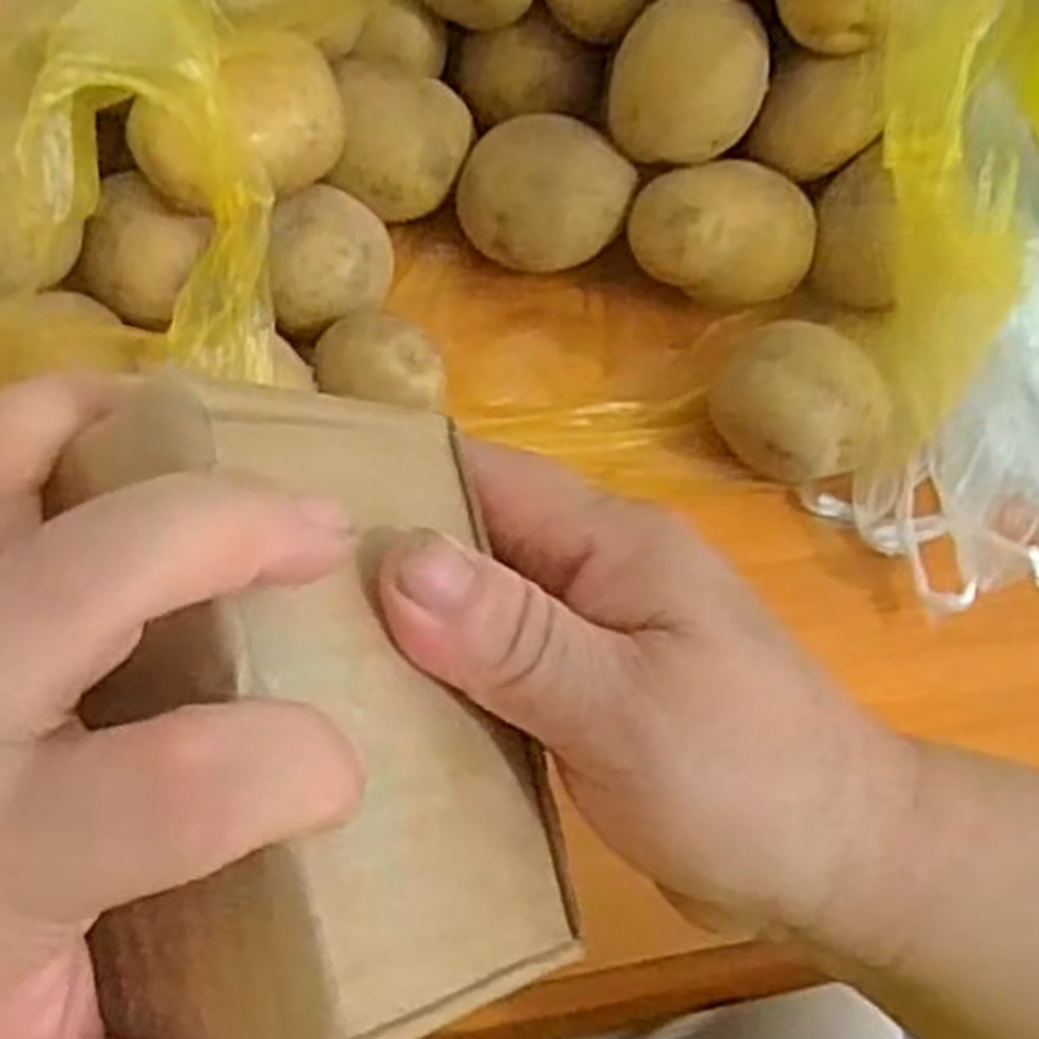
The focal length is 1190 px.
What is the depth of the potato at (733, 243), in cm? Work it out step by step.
Endpoints: (625, 233), (816, 233)
Real size ≈ 7.3 cm
Size in the image = 816 − 625 = 191 px
Distance from the camera = focal length × real size / size in the image = 1190 × 7.3 / 191 = 45.5 cm
